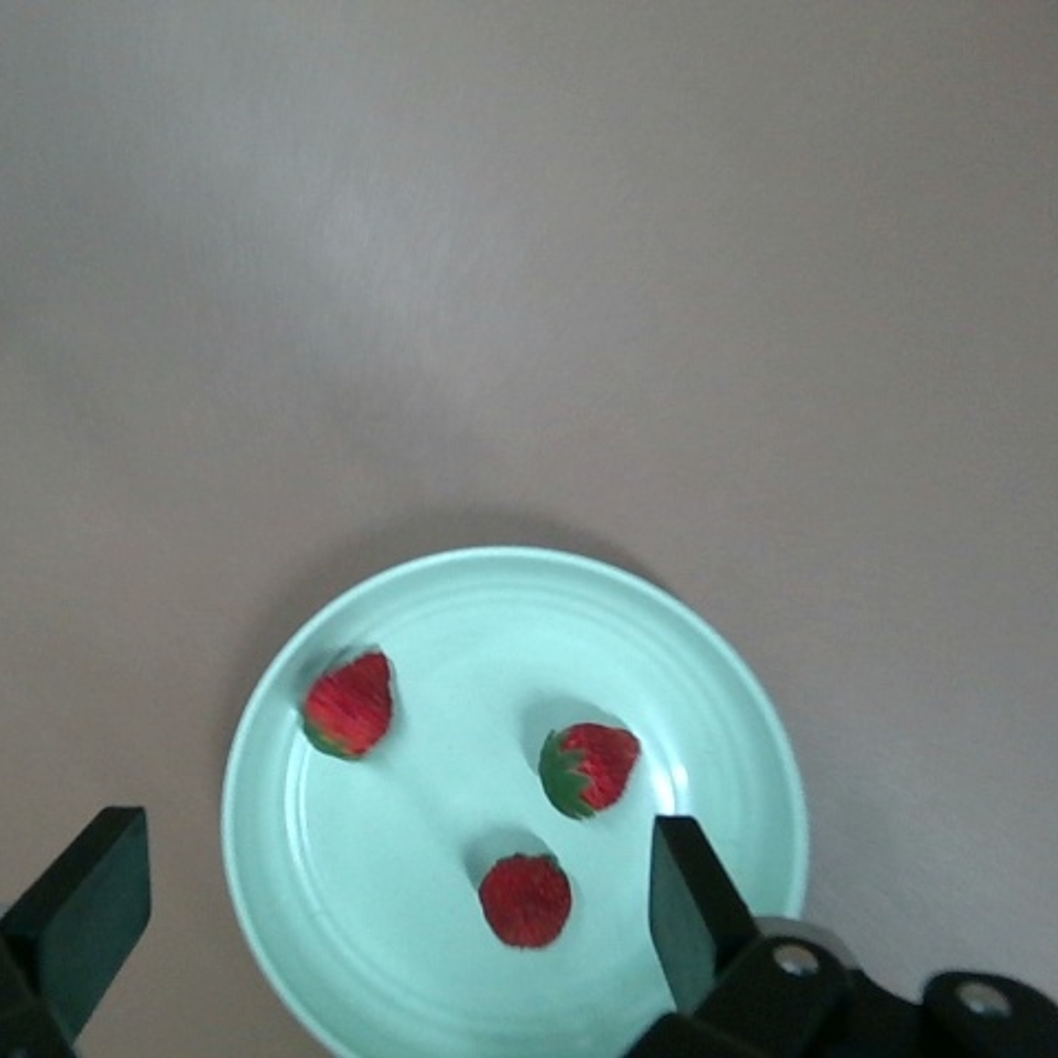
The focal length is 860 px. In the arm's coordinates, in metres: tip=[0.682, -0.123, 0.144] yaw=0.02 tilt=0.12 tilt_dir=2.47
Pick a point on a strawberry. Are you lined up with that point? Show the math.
Strawberry: pixel (587, 759)
Spot straight below the gripper: (463, 703)
Gap right in the image: about 0.043 m
Gap up in the image: about -0.013 m
Image right, in the arm's axes = (cos(yaw), sin(yaw)) = (cos(0.02), sin(0.02)) = (1.000, 0.020)
Image up, in the arm's axes = (-sin(yaw), cos(yaw)) = (-0.020, 1.000)
Move = gap right * image right + gap up * image up = 0.043 * (1.000, 0.020) + (-0.013) * (-0.020, 1.000) = (0.043, -0.012) m
New position = tip + move = (0.682, -0.123) + (0.043, -0.012) = (0.725, -0.135) m
Length of the move = sqrt(0.043^2 + (-0.012)^2) = 0.045 m
Lined up (within 0.02 m)? 0.045 >= 0.02, so no
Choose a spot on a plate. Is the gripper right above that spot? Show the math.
Plate: pixel (355, 860)
Spot straight below the gripper: (463, 703)
Gap right in the image: about -0.041 m
Gap up in the image: about -0.059 m
Image right, in the arm's axes = (cos(yaw), sin(yaw)) = (cos(0.02), sin(0.02)) = (1.000, 0.020)
Image up, in the arm's axes = (-sin(yaw), cos(yaw)) = (-0.020, 1.000)
Move = gap right * image right + gap up * image up = -0.041 * (1.000, 0.020) + (-0.059) * (-0.020, 1.000) = (-0.040, -0.060) m
New position = tip + move = (0.682, -0.123) + (-0.040, -0.060) = (0.642, -0.183) m
Length of the move = sqrt((-0.040)^2 + (-0.060)^2) = 0.072 m
Lined up (within 0.02 m)? 0.072 >= 0.02, so no
